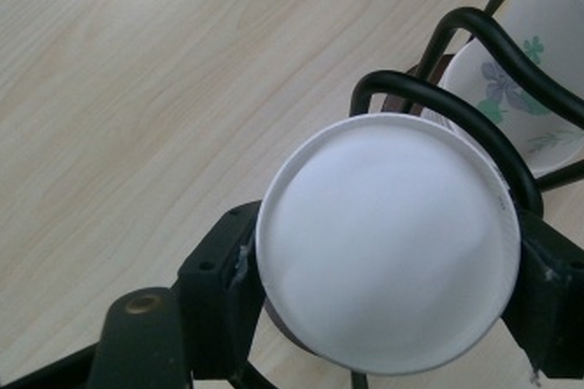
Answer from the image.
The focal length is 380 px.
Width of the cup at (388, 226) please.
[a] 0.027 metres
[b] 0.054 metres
b
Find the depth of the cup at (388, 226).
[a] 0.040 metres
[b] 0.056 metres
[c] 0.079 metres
c
